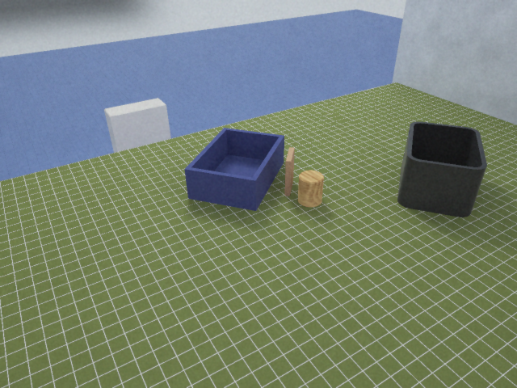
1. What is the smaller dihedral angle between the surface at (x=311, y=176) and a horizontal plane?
0°
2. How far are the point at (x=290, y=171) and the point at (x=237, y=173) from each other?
10.0 cm
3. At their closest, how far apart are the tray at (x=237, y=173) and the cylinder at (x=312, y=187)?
4.5 cm
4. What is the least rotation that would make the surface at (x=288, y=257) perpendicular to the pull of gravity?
0°
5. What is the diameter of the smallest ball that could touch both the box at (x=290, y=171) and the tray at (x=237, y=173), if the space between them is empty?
2.1 cm
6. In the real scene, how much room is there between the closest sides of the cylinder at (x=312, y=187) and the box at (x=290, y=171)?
1.2 cm
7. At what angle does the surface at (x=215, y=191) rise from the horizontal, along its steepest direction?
90°
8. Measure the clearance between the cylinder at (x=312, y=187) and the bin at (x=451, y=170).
10.1 cm
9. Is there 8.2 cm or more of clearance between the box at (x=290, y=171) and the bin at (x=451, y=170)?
yes
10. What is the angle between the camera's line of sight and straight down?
57°
